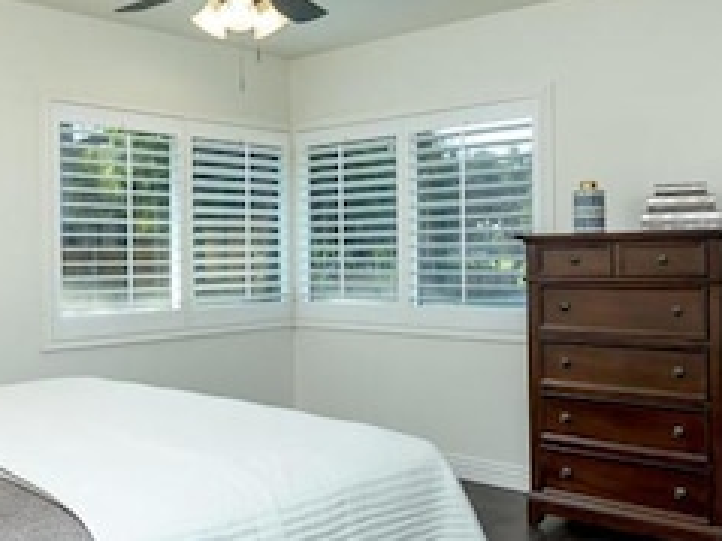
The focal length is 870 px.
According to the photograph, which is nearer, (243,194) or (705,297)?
(705,297)

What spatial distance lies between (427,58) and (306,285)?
5.38 feet

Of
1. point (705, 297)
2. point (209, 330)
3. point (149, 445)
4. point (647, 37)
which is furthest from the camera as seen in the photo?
point (209, 330)

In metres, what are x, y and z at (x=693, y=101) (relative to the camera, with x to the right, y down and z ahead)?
(1.52, -0.79, 4.17)

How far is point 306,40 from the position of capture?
203 inches

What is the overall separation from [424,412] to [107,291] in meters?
1.95

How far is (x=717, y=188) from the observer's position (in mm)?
4134

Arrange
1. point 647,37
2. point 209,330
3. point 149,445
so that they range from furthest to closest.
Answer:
point 209,330 → point 647,37 → point 149,445

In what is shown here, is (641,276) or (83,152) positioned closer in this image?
(641,276)

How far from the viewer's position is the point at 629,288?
12.5 ft

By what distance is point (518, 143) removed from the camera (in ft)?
15.6

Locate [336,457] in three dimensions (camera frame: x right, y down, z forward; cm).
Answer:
(-7, 49, 230)

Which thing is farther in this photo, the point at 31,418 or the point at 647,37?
the point at 647,37

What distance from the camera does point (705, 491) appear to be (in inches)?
144

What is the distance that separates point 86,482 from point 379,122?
12.0 feet

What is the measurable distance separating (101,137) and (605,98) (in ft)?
8.64

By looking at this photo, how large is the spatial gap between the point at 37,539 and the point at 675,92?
3581 millimetres

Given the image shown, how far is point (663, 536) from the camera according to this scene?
373cm

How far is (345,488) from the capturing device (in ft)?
7.17

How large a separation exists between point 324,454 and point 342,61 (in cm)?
359

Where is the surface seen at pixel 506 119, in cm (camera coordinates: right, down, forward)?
(76, -82, 477)

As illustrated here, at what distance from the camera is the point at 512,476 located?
4.79 m

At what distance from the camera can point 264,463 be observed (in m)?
2.17
